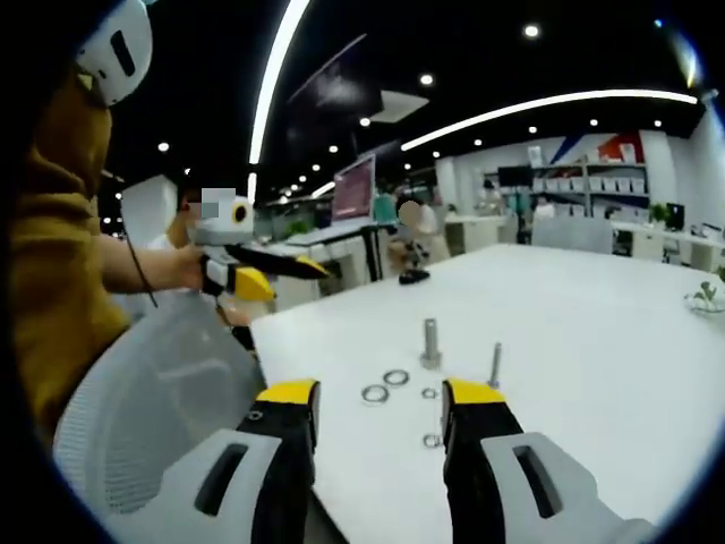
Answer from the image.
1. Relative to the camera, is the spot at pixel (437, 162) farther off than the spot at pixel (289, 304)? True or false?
True
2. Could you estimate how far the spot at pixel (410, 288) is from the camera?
25.3 inches
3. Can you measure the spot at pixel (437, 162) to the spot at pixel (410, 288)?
179.4 inches
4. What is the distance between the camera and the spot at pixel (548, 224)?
36.7 inches
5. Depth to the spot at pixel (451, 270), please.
29.9 inches
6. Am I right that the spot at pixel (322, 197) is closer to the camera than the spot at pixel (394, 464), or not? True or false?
False
